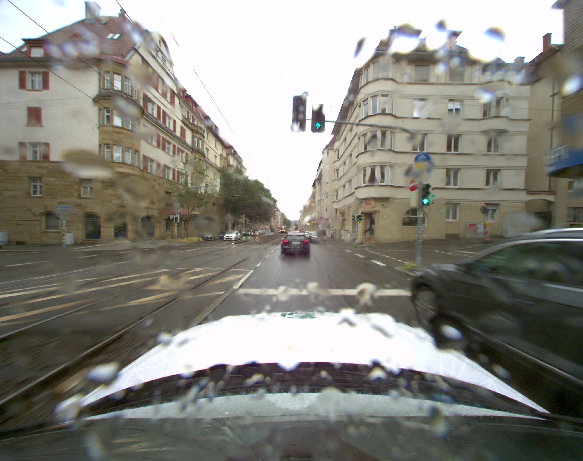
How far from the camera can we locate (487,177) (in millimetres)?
20532

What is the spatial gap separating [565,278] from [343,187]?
3022 centimetres

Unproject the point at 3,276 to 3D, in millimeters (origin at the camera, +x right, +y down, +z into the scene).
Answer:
(-9002, 1436, 6715)

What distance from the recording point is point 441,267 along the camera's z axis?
3.11 meters

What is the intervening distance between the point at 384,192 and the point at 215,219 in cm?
3449

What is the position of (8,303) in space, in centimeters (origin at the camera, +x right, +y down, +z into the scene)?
(-558, 142, 425)

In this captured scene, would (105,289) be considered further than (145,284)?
No

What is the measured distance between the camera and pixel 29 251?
1555cm

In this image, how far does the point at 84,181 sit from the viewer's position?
818 inches

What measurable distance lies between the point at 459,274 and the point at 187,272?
743 centimetres

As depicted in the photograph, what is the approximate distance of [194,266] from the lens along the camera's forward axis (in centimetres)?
860

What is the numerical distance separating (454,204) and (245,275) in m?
21.8

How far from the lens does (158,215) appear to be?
26087mm

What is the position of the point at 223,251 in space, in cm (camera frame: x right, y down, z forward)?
(-504, 150, 1522)

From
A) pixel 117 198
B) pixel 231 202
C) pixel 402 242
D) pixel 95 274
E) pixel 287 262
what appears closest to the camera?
pixel 95 274

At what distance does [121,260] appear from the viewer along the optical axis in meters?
10.3

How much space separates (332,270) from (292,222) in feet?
17.6

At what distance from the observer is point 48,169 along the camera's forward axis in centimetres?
2048

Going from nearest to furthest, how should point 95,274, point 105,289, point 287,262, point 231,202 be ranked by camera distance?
point 105,289 < point 95,274 < point 287,262 < point 231,202

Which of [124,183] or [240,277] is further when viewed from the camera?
[124,183]

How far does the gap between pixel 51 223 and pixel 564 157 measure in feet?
110

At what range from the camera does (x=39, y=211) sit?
20.6 metres

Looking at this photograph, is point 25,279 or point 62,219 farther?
point 62,219
